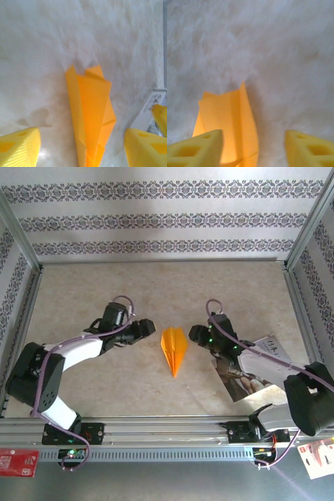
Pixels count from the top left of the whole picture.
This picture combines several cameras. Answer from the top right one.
Question: Report fingertip-to-paper plane @ (227, 119) range. Use cm.
Answer: 11.0 centimetres

